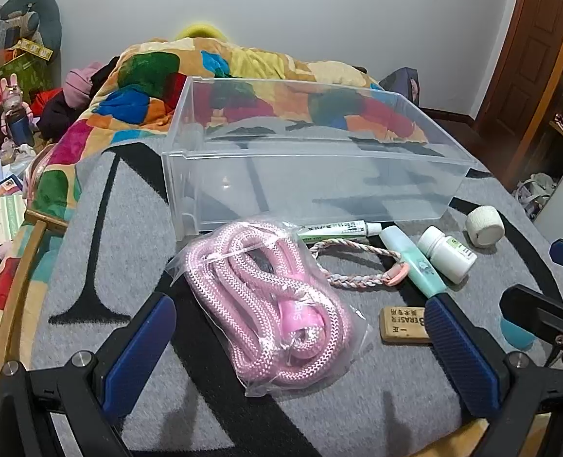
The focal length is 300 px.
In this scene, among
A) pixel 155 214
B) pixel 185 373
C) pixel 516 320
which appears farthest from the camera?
pixel 155 214

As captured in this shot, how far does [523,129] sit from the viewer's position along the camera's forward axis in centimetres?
152.8

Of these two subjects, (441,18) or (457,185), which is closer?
(457,185)

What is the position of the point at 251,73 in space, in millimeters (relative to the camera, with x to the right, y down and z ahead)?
(-95, -451, 788)

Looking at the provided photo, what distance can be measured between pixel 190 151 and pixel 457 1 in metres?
2.253

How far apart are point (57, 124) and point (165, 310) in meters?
0.983

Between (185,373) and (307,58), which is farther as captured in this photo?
(307,58)

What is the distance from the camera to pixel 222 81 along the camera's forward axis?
11.05 inches

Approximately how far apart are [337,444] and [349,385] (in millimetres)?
38

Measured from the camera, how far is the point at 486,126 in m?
1.902

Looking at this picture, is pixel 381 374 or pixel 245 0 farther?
pixel 245 0

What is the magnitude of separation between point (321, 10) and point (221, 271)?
5.776 feet

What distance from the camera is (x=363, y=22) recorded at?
144.6 centimetres

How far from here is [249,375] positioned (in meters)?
0.140

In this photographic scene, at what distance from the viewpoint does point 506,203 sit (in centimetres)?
30.3

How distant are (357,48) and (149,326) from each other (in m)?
1.960

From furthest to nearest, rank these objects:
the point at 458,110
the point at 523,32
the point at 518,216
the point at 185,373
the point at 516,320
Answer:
the point at 458,110 → the point at 523,32 → the point at 518,216 → the point at 185,373 → the point at 516,320

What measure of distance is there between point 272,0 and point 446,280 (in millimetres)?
1692

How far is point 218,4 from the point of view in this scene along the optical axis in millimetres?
1256

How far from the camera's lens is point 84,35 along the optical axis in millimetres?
1140

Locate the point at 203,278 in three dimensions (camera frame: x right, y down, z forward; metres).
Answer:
(-0.047, 0.030, 0.174)

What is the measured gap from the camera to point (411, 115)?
304 millimetres

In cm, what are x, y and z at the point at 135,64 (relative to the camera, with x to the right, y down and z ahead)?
(-36.6, -39.5, 59.0)
